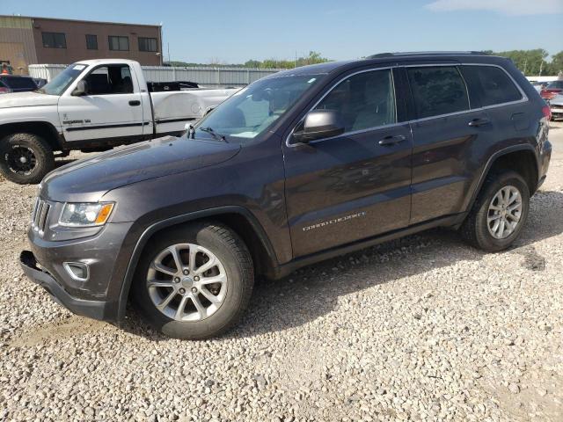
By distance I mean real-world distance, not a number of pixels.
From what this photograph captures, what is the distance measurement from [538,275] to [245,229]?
262 cm

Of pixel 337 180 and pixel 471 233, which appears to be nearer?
pixel 337 180

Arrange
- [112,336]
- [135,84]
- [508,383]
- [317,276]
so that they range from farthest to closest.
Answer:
[135,84]
[317,276]
[112,336]
[508,383]

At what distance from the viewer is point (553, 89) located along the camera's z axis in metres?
19.0

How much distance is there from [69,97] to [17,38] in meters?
45.5

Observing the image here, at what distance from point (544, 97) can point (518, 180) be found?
16.7m

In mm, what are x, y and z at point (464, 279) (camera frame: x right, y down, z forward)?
(1562, 584, 3703)

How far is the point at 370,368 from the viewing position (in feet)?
8.62

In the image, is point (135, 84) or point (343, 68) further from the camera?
point (135, 84)

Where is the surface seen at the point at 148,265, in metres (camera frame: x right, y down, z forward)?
(-0.85, 0.34, 2.75)

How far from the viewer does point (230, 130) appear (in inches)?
135

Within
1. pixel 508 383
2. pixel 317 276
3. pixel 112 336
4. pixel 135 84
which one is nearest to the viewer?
pixel 508 383

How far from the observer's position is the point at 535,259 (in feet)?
13.3

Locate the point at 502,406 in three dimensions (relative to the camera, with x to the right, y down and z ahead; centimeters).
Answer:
(118, 104, 230)

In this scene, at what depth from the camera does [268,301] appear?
3439 mm

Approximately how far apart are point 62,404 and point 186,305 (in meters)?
0.90

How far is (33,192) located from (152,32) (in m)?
46.2

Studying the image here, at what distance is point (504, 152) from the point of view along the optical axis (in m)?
4.00

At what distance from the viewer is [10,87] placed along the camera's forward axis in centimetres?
1492

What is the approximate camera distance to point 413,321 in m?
3.11

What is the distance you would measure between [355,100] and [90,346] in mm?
2635

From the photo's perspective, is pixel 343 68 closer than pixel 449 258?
Yes

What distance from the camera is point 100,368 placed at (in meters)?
2.68
